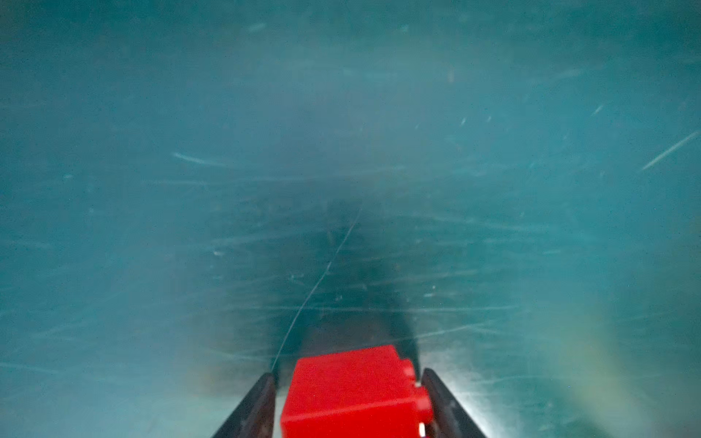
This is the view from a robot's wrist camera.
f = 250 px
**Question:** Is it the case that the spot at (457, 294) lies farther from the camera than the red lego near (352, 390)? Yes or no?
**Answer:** yes

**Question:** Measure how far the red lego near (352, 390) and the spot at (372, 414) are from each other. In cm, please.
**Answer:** The estimated distance from the spot at (372, 414) to the red lego near (352, 390) is 0.9 centimeters.

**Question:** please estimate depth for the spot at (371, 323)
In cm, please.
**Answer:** The range from the camera to the spot at (371, 323) is 9.6 centimeters.

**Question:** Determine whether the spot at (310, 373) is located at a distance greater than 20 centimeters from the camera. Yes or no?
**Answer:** no

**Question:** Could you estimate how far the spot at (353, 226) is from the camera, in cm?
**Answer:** Looking through the camera, the spot at (353, 226) is about 9.4 centimeters away.

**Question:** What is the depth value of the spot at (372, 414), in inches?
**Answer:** From where the picture was taken, the spot at (372, 414) is about 2.6 inches away.

